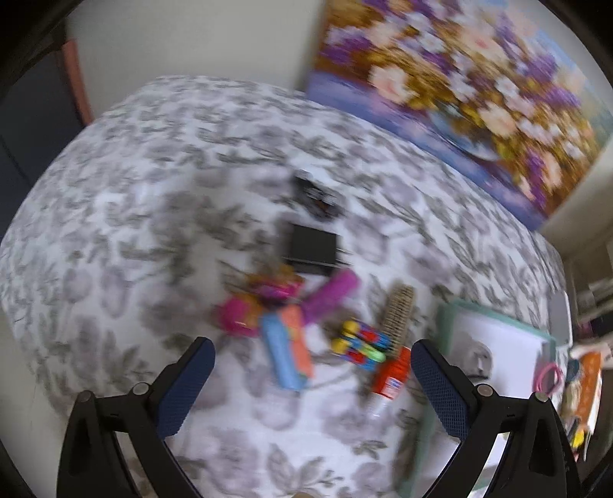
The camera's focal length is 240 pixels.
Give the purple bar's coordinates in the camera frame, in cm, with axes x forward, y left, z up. (22.3, -1.9, -2.6)
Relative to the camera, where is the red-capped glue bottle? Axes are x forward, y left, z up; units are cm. (19.0, -7.4, -9.9)
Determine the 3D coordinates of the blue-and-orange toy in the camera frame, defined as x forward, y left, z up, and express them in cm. (16.4, 1.5, -6.1)
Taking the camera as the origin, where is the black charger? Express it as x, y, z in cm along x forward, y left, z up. (22.0, -0.2, 2.1)
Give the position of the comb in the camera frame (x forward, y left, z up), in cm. (21.9, -8.8, -4.3)
